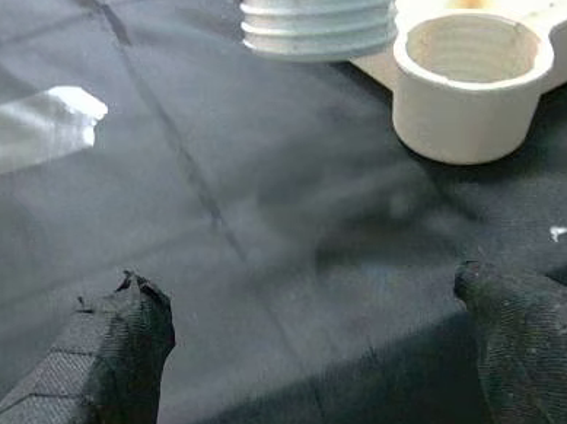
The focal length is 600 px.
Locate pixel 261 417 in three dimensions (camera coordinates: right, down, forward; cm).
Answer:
(-0.6, 6.1, 17.2)

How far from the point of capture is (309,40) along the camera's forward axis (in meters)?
0.179

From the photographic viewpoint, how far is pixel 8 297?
20.6cm

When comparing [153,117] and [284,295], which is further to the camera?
[153,117]

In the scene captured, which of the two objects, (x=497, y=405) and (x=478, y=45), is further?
(x=478, y=45)

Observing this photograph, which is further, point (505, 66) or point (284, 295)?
point (505, 66)

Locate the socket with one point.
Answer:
[471, 80]

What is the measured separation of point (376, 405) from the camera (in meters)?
0.181

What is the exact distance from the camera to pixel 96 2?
0.375 m

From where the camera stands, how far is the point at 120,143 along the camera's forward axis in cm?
26.7

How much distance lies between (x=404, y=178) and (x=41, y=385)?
0.613 ft

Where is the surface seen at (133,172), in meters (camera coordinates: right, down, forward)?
(-0.063, -0.016, 0.252)

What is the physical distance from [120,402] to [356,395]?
11.7cm

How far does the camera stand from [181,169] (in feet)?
0.822

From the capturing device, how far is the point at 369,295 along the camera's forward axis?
0.195 m

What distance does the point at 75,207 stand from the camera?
9.38 inches

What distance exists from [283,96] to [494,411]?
0.212 metres

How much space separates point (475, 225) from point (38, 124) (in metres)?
0.203
